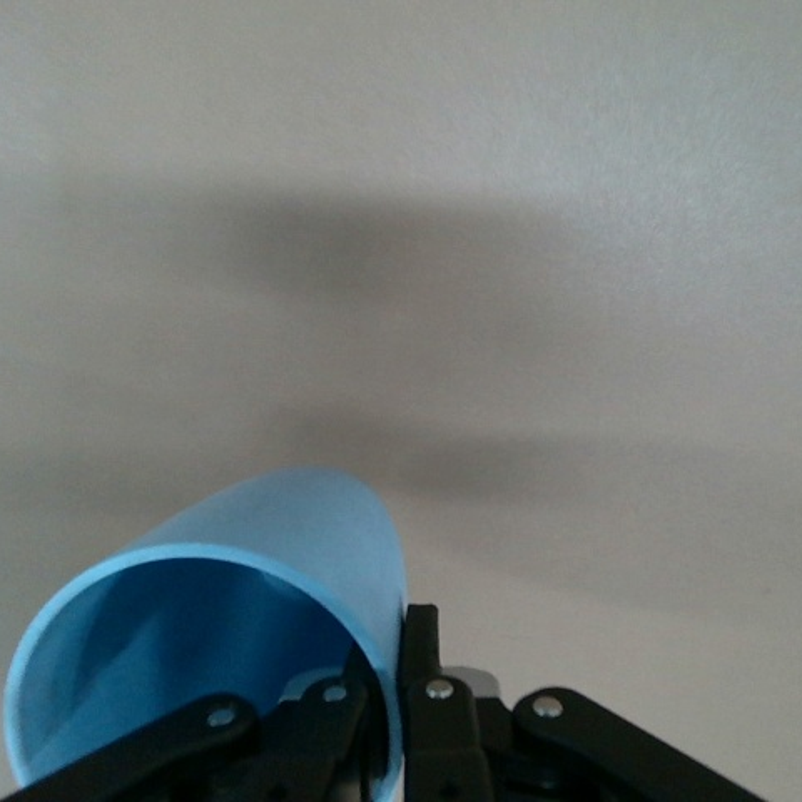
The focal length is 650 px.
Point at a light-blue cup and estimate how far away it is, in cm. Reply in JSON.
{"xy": [251, 592], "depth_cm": 21.7}
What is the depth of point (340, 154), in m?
0.247
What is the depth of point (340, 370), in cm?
27.2
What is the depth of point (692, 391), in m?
0.260
